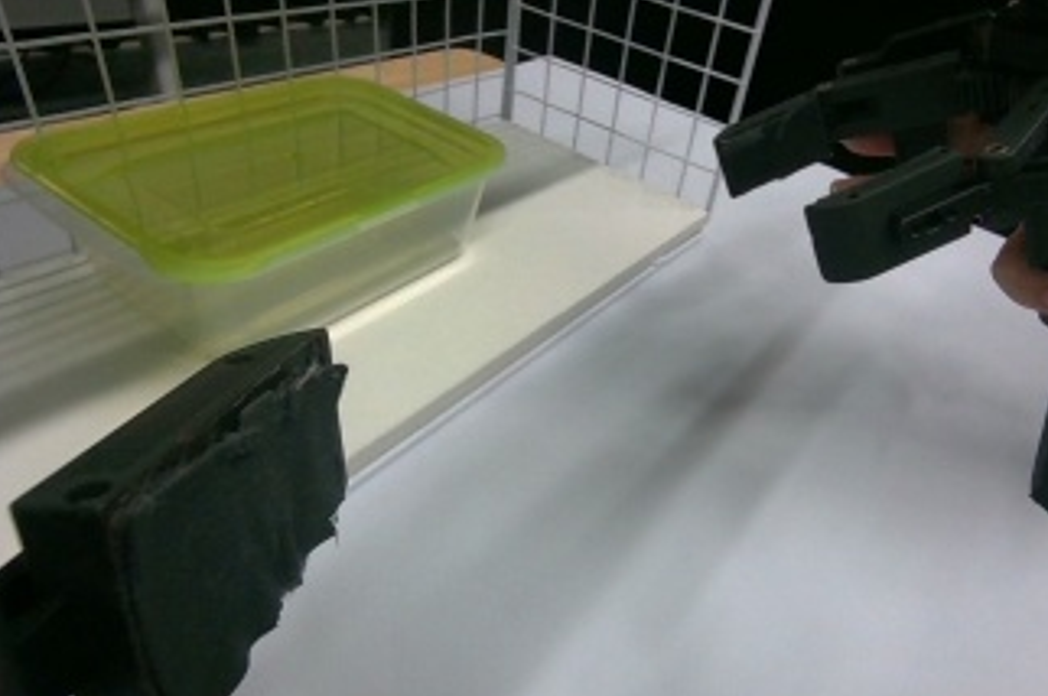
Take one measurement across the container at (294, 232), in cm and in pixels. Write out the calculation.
Actual size ≈ 15.1 cm
Opposite edges: (89, 251), (504, 151)
Size in the image = √((504 - 89)² + (251 - 151)²) = 427 px
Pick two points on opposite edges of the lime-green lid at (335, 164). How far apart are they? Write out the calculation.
Actual size ≈ 15.0 cm
Opposite edges: (81, 215), (486, 134)
Size in the image = √((486 - 81)² + (215 - 134)²) = 413 px
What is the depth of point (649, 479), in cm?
26.1
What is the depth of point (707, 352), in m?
0.330
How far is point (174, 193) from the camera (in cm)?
27.4
